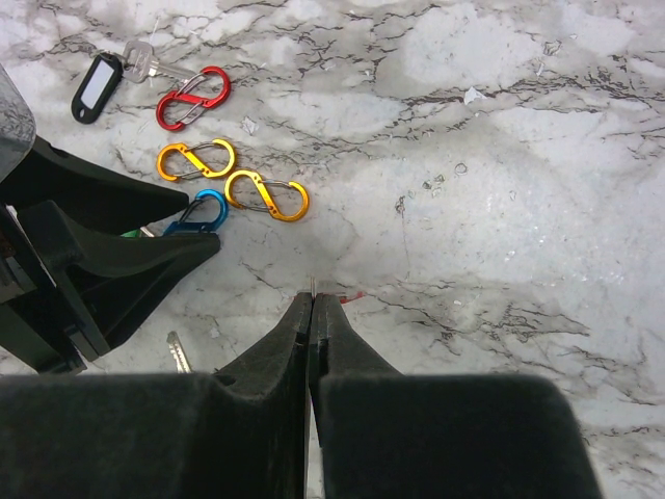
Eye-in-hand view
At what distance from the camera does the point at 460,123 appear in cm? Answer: 20.9 cm
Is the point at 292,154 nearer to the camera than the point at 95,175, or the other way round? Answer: The point at 95,175
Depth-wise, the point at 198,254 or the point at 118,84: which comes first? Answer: The point at 198,254
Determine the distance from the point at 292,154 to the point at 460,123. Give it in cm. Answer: 9.2 cm
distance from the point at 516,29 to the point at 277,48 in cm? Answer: 12.7 cm
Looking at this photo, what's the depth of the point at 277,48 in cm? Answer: 23.1 cm
